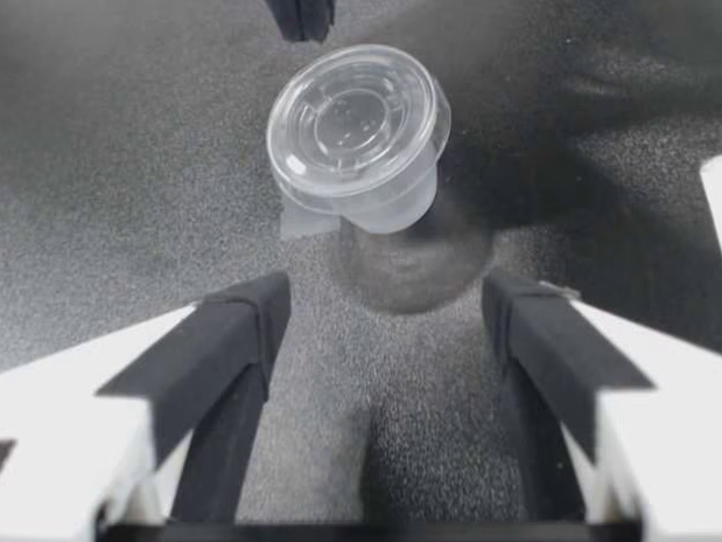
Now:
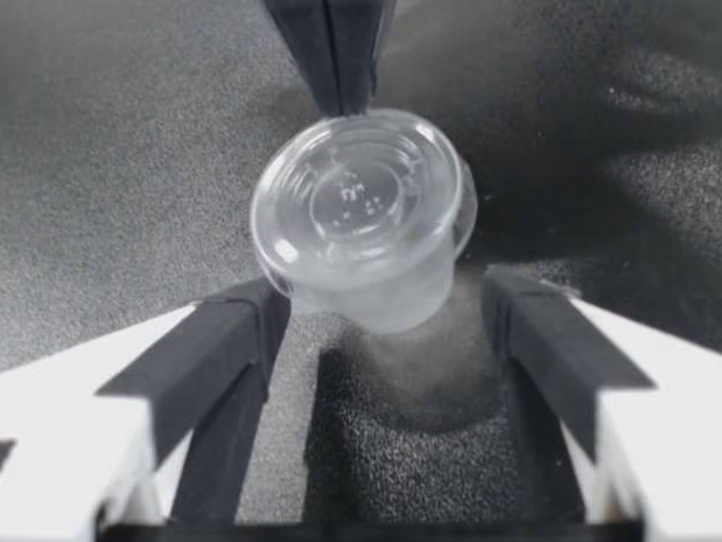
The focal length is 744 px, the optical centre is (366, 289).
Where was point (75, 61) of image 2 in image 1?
[107, 39]
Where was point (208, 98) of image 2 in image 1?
[225, 64]
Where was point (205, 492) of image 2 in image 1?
on the gripper
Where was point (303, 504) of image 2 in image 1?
[307, 384]
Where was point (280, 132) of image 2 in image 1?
hidden
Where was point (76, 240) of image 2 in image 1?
[110, 185]
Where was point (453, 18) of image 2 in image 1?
out of view
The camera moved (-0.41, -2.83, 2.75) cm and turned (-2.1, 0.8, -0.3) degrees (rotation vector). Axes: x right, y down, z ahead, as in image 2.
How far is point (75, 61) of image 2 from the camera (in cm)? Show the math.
Same point in image 1: (107, 39)
Lens distortion: small
Corrected for the turn = (107, 39) rotated by (2.1, -0.8, 0.3) degrees = (93, 6)
Disparity in y = 6 - 61 = -55 px
Pixels from centre = 6 - 289 = -283 px
Depth = (focal length * move down - pixels from centre * move ahead) / disparity = (744 * (-2.83) - (-283) * 2.75) / (-55) = (-2105.52 - (-778.25)) / (-55) = -1327.27 / (-55) = 24.1 cm
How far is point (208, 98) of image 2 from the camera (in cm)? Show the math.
Same point in image 1: (225, 64)
Lens distortion: small
Corrected for the turn = (225, 64) rotated by (2.1, -0.8, 0.3) degrees = (214, 32)
Disparity in y = 32 - 98 = -66 px
Pixels from centre = 32 - 289 = -257 px
Depth = (focal length * move down - pixels from centre * move ahead) / disparity = (744 * (-2.83) - (-257) * 2.75) / (-66) = (-2105.52 - (-706.75)) / (-66) = -1398.77 / (-66) = 21.2 cm
